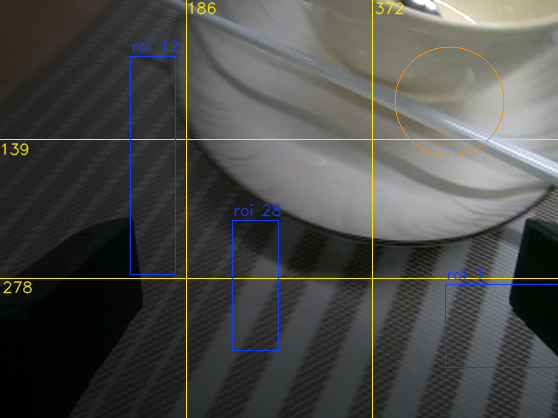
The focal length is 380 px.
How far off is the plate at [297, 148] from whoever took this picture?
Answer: 174 mm.
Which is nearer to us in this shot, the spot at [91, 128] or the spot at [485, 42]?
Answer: The spot at [485, 42].
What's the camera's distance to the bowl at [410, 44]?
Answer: 125 mm.
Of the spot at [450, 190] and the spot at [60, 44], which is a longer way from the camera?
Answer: The spot at [60, 44].
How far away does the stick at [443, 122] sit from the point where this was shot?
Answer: 159 mm.
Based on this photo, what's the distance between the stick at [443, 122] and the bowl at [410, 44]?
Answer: 47 mm.
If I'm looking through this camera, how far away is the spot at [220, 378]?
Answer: 140 mm.
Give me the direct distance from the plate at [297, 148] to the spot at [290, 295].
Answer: 66 mm.
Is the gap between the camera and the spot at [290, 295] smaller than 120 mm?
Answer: Nope.
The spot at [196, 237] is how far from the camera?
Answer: 163 mm.
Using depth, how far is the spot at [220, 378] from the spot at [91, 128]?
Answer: 131 mm.
